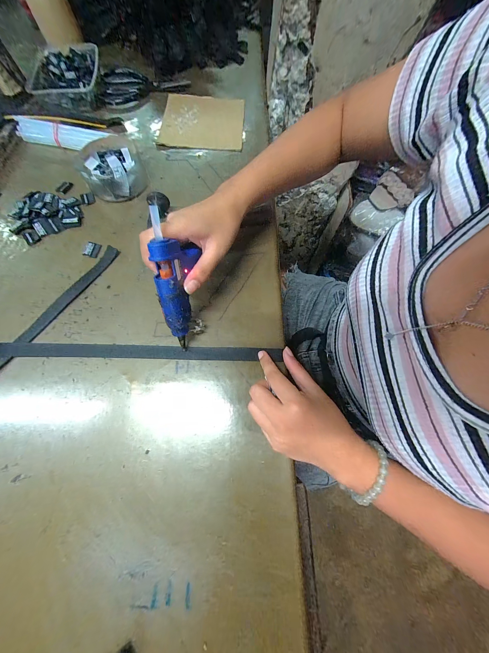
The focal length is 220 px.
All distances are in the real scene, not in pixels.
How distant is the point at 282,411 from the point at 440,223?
0.654 feet

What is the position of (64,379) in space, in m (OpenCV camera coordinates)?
(-0.212, 0.063, 0.260)

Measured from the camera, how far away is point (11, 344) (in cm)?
26.8

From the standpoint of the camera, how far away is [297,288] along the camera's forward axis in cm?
48.7

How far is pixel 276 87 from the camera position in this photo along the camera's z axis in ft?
1.408

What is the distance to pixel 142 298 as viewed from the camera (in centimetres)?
30.2

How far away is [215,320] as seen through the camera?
29.3 cm

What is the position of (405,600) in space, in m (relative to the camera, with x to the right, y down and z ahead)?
(0.583, 0.992, 0.796)

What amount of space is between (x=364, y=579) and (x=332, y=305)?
3.372ft

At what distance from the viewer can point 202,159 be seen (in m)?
0.396

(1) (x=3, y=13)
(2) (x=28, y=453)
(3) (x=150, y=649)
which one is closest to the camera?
(3) (x=150, y=649)

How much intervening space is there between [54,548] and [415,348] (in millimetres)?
371

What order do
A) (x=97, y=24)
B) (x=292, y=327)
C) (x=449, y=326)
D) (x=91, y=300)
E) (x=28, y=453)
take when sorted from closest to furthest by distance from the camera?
(x=449, y=326)
(x=28, y=453)
(x=91, y=300)
(x=292, y=327)
(x=97, y=24)

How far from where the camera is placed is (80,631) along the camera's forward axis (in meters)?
0.187

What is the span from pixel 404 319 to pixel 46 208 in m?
0.503

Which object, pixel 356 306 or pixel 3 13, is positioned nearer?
pixel 356 306

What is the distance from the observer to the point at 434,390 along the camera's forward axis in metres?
0.163

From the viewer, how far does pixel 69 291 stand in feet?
0.990

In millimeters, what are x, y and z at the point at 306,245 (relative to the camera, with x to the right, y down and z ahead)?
(207, -269, 729)

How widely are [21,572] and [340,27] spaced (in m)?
0.743

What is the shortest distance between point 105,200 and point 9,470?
1.255 feet

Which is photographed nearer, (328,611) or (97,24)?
(97,24)
